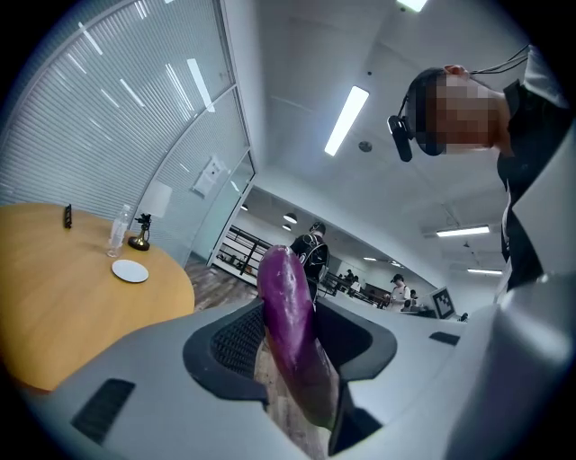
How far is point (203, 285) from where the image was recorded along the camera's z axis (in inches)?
72.82

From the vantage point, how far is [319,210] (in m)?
3.141

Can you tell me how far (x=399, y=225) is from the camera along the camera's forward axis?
3.137 meters

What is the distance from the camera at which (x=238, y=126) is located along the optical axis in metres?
1.471

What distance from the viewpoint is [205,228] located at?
2026 millimetres

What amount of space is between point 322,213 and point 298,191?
76.8cm

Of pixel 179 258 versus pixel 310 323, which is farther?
pixel 179 258

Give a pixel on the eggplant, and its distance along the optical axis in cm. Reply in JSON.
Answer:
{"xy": [291, 333], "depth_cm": 8.5}

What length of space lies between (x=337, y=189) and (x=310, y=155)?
1107 mm

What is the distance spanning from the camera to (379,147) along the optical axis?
5.726 ft

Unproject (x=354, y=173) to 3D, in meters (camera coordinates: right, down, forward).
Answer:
(1.358, -1.218, 2.513)

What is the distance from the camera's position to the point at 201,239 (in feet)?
6.822

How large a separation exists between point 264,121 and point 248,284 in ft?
10.480

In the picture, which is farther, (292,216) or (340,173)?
(292,216)

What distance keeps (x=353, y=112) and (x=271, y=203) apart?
3728mm

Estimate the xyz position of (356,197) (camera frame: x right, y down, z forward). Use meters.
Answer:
(1.702, -0.886, 3.108)

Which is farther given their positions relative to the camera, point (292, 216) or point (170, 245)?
point (292, 216)

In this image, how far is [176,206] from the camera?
47.98 inches
